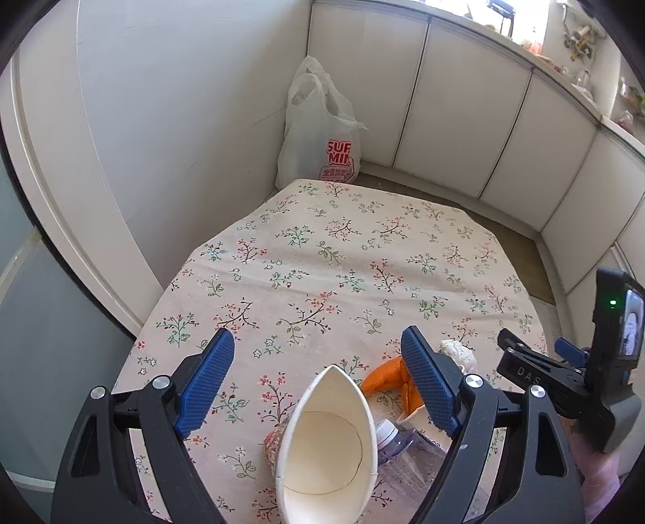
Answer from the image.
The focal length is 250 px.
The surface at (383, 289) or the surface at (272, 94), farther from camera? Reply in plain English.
It's the surface at (272, 94).
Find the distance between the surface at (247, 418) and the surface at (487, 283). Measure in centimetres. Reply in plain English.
Estimated: 40.5 cm.
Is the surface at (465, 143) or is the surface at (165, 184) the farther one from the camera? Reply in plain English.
The surface at (465, 143) is deeper.
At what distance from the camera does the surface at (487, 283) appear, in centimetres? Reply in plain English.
Around 35.0 cm.
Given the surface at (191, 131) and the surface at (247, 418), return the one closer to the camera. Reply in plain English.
The nearer one is the surface at (247, 418).
